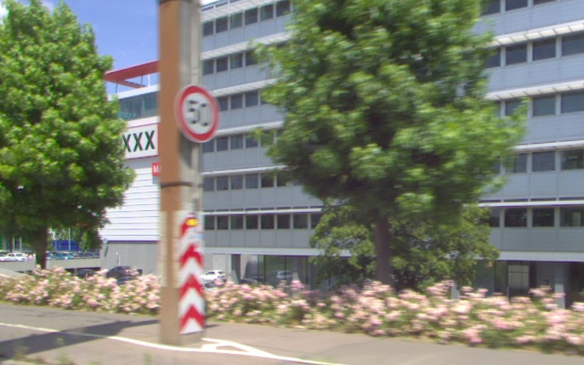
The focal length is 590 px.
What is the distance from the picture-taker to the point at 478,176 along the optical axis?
30.1 ft

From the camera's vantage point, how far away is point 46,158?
15.0 meters

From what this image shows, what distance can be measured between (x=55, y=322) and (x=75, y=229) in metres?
7.29

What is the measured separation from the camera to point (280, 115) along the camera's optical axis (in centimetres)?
1108

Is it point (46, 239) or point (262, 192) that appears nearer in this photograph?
point (46, 239)

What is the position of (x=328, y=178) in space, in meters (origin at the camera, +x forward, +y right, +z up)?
(10.09, 0.65, 0.06)

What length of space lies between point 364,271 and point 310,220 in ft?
67.4

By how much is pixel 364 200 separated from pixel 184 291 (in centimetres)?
315

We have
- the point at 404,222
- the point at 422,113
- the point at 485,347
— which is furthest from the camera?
the point at 404,222

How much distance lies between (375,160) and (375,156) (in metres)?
0.10

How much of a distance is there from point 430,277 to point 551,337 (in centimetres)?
2091

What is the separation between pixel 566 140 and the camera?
114 ft

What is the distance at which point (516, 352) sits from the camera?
696 cm

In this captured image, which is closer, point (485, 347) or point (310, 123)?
point (485, 347)

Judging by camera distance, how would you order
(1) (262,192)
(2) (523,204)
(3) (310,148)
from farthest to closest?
(1) (262,192), (2) (523,204), (3) (310,148)

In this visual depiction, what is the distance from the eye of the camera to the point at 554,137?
35376 millimetres

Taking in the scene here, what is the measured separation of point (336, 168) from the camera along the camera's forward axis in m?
8.69

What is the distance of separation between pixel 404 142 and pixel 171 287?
12.1 feet

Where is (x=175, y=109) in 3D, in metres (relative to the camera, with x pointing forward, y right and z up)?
(8.13, -1.50, 0.91)

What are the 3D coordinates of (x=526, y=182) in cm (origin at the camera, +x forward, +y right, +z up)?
(3625, 1509, 6)

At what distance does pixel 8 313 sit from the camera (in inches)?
501

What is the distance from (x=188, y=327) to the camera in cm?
808

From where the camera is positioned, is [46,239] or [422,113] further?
[46,239]
